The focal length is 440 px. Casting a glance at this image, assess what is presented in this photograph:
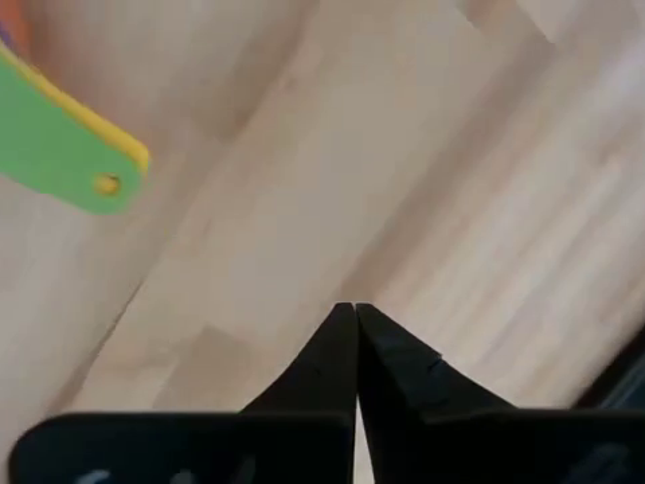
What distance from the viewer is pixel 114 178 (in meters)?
0.183

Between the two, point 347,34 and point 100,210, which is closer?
point 100,210

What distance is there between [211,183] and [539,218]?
233 mm

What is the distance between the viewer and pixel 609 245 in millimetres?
349

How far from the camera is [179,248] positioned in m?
0.257

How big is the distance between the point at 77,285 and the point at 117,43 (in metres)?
0.133

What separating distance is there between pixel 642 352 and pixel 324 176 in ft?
1.108

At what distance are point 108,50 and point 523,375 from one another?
0.383m

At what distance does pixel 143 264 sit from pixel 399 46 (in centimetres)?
19.4

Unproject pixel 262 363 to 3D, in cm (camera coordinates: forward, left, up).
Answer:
(30.0, 4.1, -8.3)

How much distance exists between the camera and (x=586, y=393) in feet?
1.326

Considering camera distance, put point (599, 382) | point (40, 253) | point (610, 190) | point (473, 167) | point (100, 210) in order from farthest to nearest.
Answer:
point (599, 382) > point (610, 190) > point (473, 167) > point (40, 253) > point (100, 210)

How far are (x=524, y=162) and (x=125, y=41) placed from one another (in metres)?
0.254

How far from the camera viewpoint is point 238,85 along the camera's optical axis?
0.234m

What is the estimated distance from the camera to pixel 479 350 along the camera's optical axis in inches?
13.78

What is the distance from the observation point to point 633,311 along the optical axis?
15.13 inches

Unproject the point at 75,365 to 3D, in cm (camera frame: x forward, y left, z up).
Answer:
(26.4, 15.1, -7.5)

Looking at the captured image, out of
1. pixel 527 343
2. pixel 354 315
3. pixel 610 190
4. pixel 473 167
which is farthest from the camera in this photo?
pixel 527 343

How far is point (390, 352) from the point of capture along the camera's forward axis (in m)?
0.078

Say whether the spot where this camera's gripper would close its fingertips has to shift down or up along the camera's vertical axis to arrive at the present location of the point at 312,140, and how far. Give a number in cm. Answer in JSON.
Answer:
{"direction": "up", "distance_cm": 7.8}

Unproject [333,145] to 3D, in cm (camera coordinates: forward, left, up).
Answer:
(26.0, -0.7, 5.7)

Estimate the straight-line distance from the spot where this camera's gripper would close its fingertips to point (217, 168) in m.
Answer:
0.165

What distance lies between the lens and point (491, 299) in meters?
0.335

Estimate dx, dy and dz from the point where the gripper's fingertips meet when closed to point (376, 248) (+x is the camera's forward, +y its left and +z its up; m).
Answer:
(0.183, -0.027, 0.015)

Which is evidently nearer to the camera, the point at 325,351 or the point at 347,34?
the point at 325,351

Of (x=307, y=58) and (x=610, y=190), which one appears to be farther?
(x=610, y=190)

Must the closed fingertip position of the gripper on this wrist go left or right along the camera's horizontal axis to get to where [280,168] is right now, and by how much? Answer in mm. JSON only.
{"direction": "left", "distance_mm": 34}
